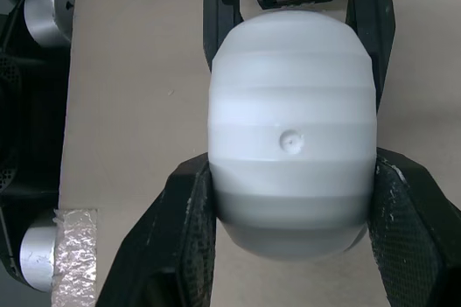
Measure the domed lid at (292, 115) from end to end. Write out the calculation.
Actual size ≈ 6.4 cm
Opposite edges: (292, 11), (292, 259)
Size in pixels = 259 - 11 = 248 px
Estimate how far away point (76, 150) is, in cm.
21.0
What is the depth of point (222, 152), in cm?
8.5
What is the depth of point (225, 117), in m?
0.086
